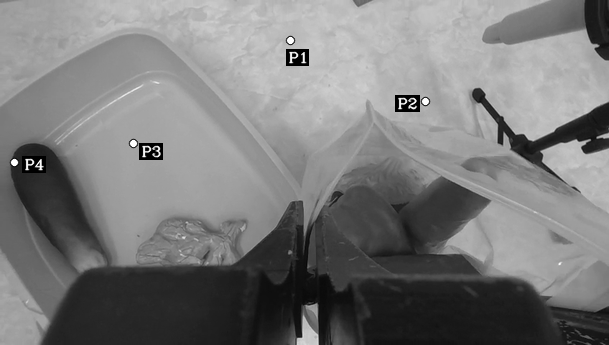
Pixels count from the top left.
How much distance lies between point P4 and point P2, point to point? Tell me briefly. Close to 21.4 inches.
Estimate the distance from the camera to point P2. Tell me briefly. Estimated at 17.9 inches.
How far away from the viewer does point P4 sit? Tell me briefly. Looks like 14.6 inches.
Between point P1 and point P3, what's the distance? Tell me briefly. Roughly 10.7 inches in a straight line.
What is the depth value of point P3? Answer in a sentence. Point P3 sits about 16.6 inches away.
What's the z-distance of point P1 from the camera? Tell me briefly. Depth: 18.6 inches.
